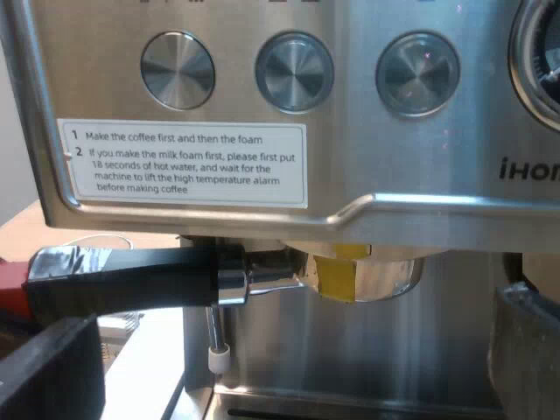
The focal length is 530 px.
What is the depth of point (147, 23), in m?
0.137
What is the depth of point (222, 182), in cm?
15.5
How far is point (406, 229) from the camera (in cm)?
15.4
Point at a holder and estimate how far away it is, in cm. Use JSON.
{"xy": [376, 271], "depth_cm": 20.7}
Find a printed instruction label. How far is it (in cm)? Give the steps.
Position in the image: (184, 164)
Edge pixels: (68, 161), (306, 166)
Size in the image = sqrt((306 - 68)**2 + (166 - 161)**2) = 238 px
Actual size ~ 7.0 cm
Distance = focal length * actual size / size in the image = 530 * 7.0 / 238 = 15.6 cm
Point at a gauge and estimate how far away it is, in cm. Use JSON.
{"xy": [544, 52], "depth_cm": 12.7}
